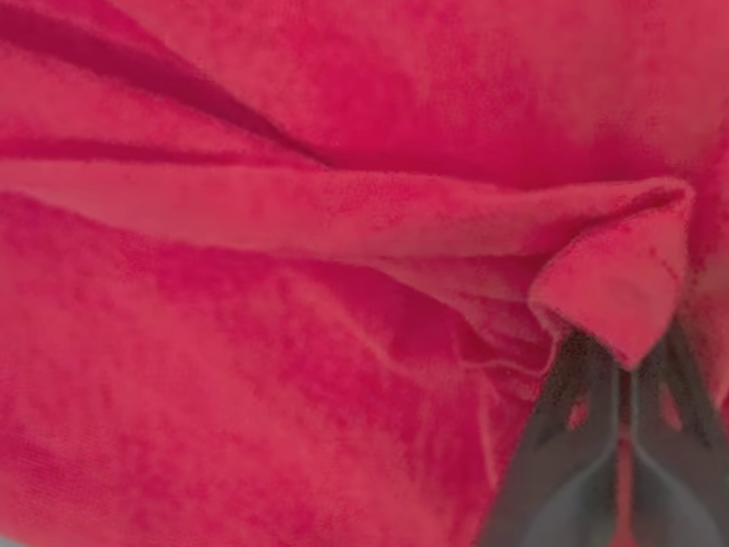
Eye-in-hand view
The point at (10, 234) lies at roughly 0.130 meters from the camera.
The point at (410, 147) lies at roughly 0.101 meters from the camera.
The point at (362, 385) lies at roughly 0.113 meters from the camera.
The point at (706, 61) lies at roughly 0.080 meters from the camera.
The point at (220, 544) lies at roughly 0.129 meters from the camera.
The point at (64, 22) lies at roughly 0.118 meters from the camera.
